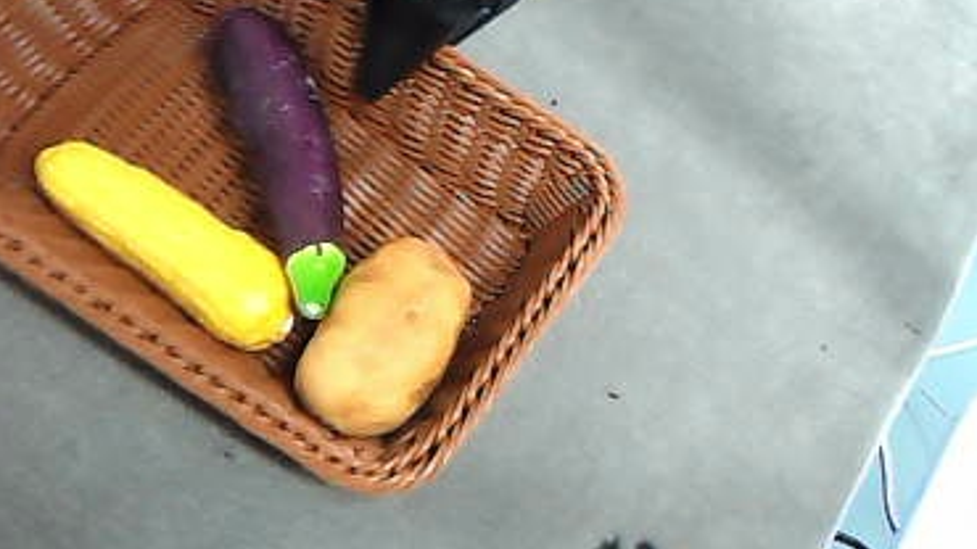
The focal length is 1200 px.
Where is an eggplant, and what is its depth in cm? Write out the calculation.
Pixel: (278, 114)
Opposite edges: (257, 170), (334, 143)
Span in the image = √((334 − 257)² + (170 − 143)²) = 82 px
Physical span ≈ 3.8 cm
Distance = focal length × physical span / span in the image = 1200 × 3.8 / 82 = 55.6 cm
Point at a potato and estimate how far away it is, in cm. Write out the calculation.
Pixel: (384, 341)
Opposite edges: (331, 307), (442, 369)
Span in the image = √((442 − 331)² + (369 − 307)²) = 127 px
Physical span ≈ 5.4 cm
Distance = focal length × physical span / span in the image = 1200 × 5.4 / 127 = 51.0 cm
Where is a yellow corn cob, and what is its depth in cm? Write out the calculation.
Pixel: (167, 236)
Opposite edges: (55, 145), (289, 330)
Span in the image = √((289 − 55)² + (330 − 145)²) = 298 px
Physical span ≈ 13.2 cm
Distance = focal length × physical span / span in the image = 1200 × 13.2 / 298 = 53.2 cm
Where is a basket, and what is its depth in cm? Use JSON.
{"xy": [72, 38], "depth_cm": 58.9}
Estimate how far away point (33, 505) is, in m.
0.499
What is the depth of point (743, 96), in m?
0.716
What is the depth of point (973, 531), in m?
0.606
